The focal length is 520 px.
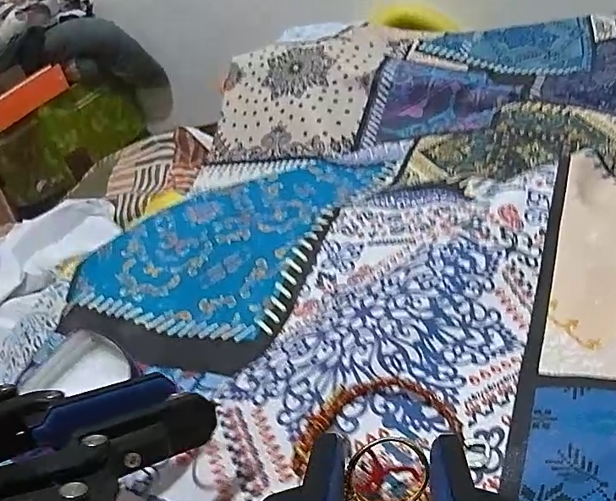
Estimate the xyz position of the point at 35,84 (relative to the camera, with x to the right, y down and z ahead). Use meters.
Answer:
(-0.851, -0.534, 1.410)

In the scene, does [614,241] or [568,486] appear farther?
[614,241]

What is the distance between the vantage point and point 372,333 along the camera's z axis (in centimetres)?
21.9

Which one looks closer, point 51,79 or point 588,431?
point 588,431

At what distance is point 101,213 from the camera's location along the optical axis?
1063mm

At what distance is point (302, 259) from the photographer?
351mm

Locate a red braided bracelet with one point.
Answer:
[386,395]

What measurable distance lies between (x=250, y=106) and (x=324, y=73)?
0.360 ft

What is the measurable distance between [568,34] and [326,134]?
1.396ft

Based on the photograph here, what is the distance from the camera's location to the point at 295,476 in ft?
0.590

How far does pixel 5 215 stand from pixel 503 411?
196.8 cm

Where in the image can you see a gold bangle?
[386, 480]

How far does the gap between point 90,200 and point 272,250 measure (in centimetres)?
84.1

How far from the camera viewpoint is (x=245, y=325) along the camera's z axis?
326 mm

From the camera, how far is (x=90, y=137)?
1.619 meters

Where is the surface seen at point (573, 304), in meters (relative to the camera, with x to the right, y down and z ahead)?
(0.122, 0.022, 0.219)

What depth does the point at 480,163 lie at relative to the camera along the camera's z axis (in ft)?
1.424

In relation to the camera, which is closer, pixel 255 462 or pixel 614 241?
pixel 255 462

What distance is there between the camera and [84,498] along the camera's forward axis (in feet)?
0.345
